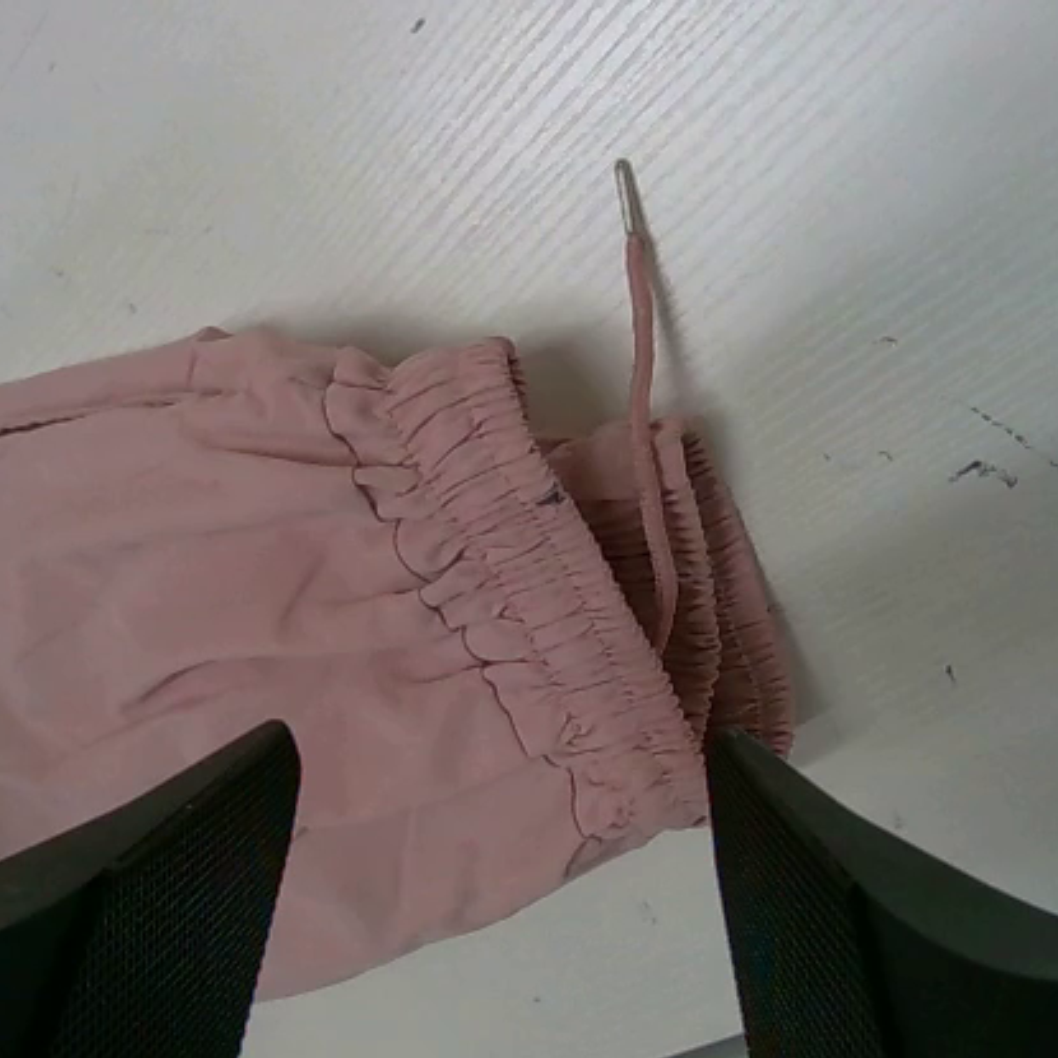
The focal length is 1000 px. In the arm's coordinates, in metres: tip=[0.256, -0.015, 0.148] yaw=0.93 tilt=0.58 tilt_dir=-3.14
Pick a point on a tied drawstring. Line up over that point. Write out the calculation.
Tied drawstring: pixel (646, 465)
Where the gripper would land: (695, 505)
Gap right in the picture ≈ -0.013 m
Gap up in the picture ≈ 0.010 m
Picture right, in the arm's axes = (cos(yaw), sin(yaw)) = (cos(0.93), sin(0.93)) = (0.598, 0.802)
Picture up, in the arm's axes = (-sin(yaw), cos(yaw)) = (-0.802, 0.598)
Move = gap right × picture right + gap up × picture up = -0.013 × (0.598, 0.802) + 0.010 × (-0.802, 0.598) = (-0.016, -0.004) m
Target = tip + move = (0.256, -0.015) + (-0.016, -0.004) = (0.240, -0.019) m
Distance to move = √((-0.016)² + (-0.004)²) = 0.016 m
Lined up before moving (within 0.02 m)? 0.016 < 0.02, so yes
